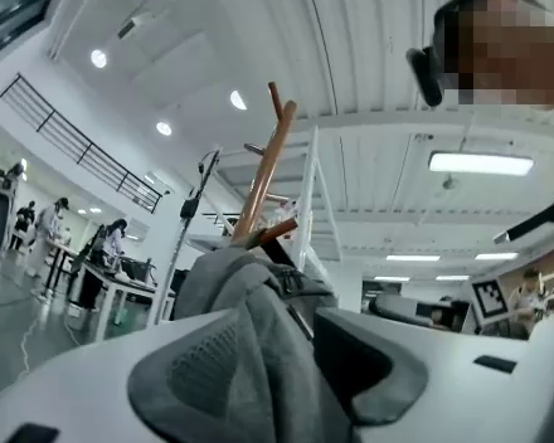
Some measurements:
I'm checking: the spot at pixel <393, 118> further than 70 cm from the camera? Write 1 for yes and 0 for no.
1
I'm checking: the spot at pixel <408, 101> further than 270 cm from the camera? Write 1 for yes and 0 for no.
0
I'm checking: the spot at pixel <290, 91> further than 70 cm from the camera? Write 1 for yes and 0 for no.
1
I'm checking: the spot at pixel <446, 233> further than 800 cm from the camera? Write 1 for yes and 0 for no.
0
